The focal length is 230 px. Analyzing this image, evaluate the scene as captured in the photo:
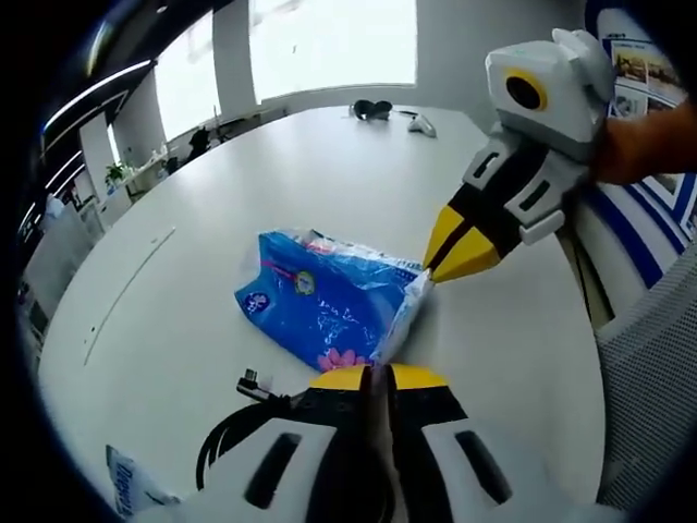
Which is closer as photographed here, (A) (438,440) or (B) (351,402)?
(A) (438,440)

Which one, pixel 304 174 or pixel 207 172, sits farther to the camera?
pixel 207 172

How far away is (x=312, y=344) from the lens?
142 millimetres

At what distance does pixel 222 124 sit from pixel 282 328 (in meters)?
2.750

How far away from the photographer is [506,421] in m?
0.103

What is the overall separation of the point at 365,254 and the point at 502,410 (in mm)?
161

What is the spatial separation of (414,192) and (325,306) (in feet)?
0.709

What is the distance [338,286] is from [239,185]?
0.351 m

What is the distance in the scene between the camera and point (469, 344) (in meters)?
0.146

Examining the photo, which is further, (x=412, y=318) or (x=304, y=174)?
(x=304, y=174)

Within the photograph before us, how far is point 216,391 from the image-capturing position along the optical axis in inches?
4.73

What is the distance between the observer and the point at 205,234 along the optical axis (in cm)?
25.8

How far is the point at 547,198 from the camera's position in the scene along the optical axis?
10.1 cm

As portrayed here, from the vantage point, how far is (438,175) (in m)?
0.344

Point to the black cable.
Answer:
[234,427]

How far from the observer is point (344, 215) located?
0.868 ft

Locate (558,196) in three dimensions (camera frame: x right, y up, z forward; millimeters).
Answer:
(109, 42, 96)

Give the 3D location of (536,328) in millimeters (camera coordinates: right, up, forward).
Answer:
(134, -49, 148)
